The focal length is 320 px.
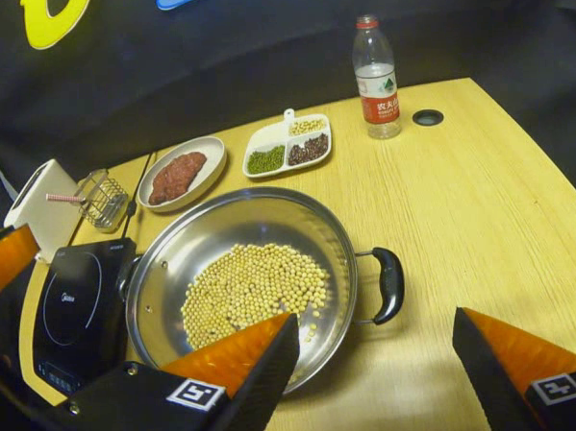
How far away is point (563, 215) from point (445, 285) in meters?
0.179

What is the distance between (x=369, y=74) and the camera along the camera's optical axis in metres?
0.386

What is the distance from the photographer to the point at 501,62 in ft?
1.458

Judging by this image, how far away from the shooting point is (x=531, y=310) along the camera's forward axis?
0.678 feet

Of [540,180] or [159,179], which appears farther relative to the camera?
[159,179]

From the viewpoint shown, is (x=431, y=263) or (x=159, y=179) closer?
(x=431, y=263)

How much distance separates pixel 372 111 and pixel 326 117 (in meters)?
0.125

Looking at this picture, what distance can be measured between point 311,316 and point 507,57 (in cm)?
65.0

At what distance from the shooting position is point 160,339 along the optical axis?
309 millimetres

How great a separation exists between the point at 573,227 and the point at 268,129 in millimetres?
536

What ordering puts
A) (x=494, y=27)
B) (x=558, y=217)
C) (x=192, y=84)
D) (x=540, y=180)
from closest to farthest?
(x=558, y=217), (x=540, y=180), (x=494, y=27), (x=192, y=84)

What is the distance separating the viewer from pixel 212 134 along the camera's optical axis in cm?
68.0

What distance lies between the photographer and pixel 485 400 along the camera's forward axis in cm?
7.8

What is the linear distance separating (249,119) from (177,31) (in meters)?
0.279

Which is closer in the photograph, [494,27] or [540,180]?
[540,180]

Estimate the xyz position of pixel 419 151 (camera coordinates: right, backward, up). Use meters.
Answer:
(0.193, -0.415, 0.108)

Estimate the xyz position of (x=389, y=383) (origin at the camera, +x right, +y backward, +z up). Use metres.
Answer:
(0.076, -0.221, -0.169)

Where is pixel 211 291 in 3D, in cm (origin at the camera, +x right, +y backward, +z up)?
(-9.9, -36.2, -10.5)

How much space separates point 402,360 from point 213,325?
205mm

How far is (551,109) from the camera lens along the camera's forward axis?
1.450ft

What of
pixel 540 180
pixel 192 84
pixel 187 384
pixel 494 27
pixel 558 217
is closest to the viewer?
pixel 187 384

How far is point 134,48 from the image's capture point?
0.501 meters

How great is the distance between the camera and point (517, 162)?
1.074ft
